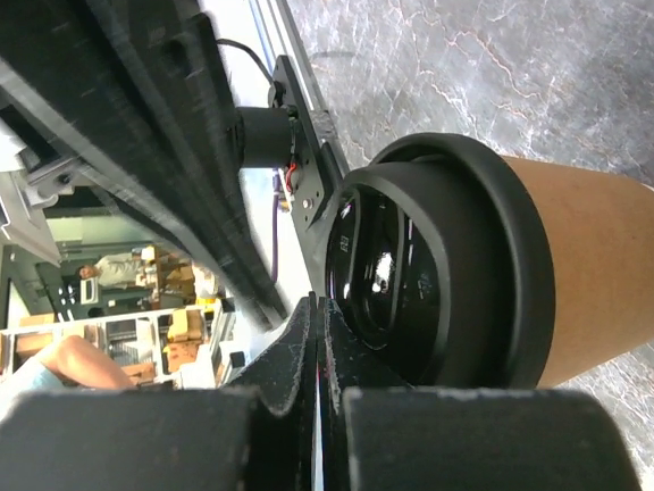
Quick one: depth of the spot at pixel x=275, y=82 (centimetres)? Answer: around 49.0 centimetres
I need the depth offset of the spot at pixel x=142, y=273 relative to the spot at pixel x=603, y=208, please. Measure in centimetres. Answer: around 471.4 centimetres
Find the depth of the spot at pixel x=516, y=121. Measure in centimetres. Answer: around 21.3 centimetres
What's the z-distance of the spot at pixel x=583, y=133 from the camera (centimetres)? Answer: around 18.2 centimetres
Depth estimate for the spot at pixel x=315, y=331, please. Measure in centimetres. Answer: around 11.3 centimetres
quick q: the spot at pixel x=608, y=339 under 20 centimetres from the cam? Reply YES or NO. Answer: YES
